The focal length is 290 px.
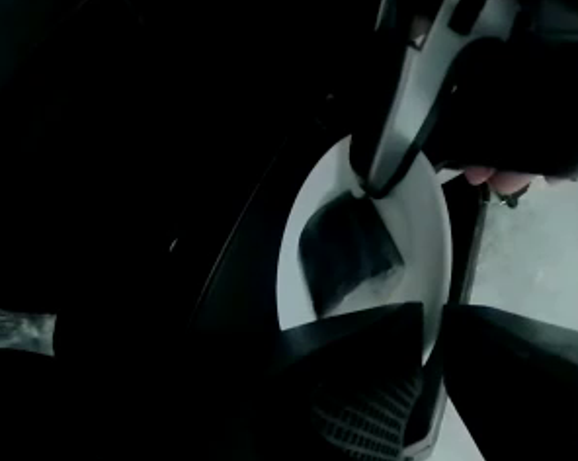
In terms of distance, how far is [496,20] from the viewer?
0.078 meters

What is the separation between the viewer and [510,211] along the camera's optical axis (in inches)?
13.49

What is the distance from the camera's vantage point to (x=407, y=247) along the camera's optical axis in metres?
0.114

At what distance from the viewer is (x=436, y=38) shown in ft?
0.290

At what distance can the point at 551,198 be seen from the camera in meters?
0.303

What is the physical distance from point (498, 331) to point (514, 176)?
0.293ft

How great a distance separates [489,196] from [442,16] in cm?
36.1

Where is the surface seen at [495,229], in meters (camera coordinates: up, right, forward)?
(-0.010, 0.284, 0.352)

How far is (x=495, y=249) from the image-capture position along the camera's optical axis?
0.343m

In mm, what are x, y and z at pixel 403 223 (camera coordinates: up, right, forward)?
(2, 45, 115)

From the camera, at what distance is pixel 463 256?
32.6 cm

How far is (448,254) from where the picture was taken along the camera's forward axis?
93 mm

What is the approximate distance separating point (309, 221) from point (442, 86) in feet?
0.314

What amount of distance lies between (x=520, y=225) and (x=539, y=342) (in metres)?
0.389
